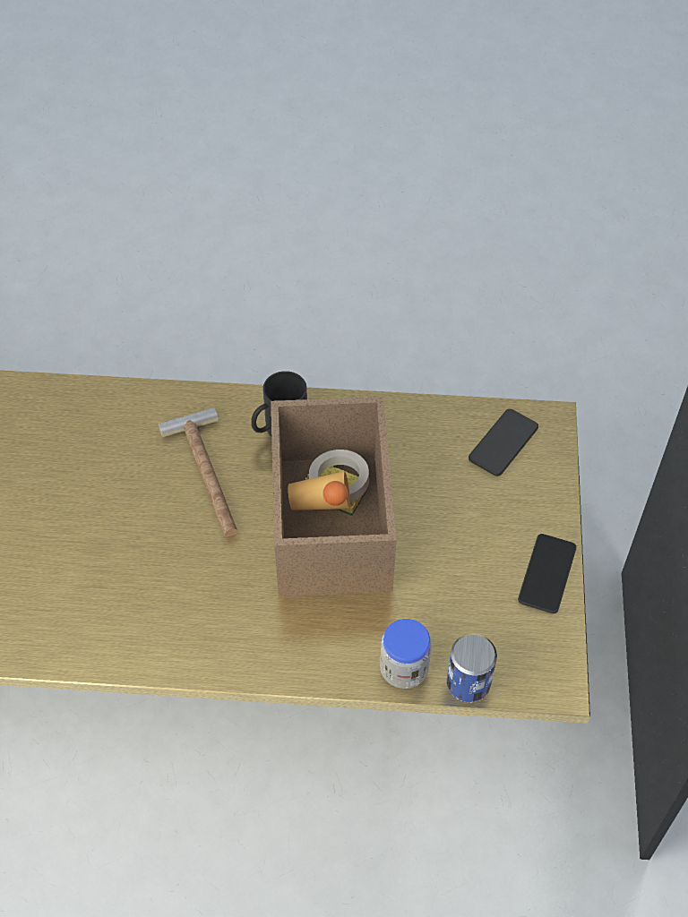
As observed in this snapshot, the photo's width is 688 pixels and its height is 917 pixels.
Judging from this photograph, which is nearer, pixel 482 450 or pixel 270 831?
pixel 482 450

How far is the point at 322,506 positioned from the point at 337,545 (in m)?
0.147

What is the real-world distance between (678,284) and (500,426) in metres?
1.346

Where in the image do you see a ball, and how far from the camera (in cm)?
[335, 492], 217.0 cm

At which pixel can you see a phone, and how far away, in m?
[503,442], 2.409 m

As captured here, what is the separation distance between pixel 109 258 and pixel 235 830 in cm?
169.4

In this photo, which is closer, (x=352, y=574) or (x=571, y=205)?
(x=352, y=574)

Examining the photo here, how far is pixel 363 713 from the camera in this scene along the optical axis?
9.187 ft

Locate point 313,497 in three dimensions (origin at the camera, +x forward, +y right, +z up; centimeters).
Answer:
(222.2, -5.4, -6.8)

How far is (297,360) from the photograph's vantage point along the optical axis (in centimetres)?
338.1

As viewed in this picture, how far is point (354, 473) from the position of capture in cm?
237.5

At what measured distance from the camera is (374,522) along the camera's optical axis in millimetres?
2312

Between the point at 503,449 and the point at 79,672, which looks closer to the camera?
the point at 79,672

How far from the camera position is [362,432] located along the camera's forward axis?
2329 millimetres

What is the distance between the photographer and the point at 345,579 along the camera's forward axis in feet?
7.188

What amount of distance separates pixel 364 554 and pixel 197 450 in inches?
17.03

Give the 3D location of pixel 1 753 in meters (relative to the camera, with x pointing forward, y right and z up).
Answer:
(2.745, -0.737, -0.635)

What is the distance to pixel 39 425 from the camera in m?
2.441

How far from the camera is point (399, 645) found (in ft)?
6.744
